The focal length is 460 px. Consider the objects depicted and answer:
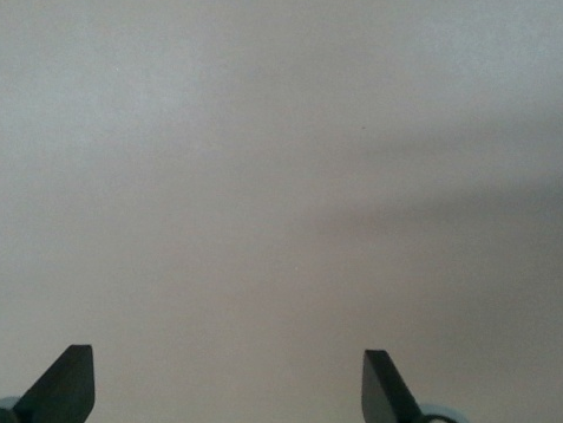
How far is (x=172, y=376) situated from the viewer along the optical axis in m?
0.65

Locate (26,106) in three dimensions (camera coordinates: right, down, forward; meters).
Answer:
(-0.330, -0.135, 0.570)

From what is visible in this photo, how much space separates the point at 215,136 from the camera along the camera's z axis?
23.01 inches

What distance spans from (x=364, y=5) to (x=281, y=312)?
0.41 meters

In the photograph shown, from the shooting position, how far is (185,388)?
2.149ft

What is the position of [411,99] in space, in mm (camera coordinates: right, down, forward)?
(163, -141, 582)

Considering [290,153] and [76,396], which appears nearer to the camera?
[76,396]

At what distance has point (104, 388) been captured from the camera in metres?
0.65

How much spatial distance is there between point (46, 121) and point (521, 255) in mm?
651

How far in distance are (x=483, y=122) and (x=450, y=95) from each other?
5.6 cm

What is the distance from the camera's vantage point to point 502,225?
0.62 metres

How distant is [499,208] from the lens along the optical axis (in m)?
0.61

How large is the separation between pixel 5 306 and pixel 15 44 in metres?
0.36

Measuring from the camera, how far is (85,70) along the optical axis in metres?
0.56

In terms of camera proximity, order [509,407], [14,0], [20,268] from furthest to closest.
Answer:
[509,407]
[20,268]
[14,0]

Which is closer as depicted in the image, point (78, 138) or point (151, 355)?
point (78, 138)

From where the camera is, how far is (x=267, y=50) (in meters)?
0.56

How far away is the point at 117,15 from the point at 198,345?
0.45 m

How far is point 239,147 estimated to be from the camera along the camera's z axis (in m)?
0.59

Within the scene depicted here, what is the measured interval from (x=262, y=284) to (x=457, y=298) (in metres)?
0.27

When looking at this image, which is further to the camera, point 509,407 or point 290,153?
point 509,407

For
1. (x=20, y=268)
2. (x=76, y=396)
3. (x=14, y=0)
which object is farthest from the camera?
(x=20, y=268)

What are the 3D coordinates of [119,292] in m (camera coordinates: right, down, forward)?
(-0.224, 0.112, 0.623)
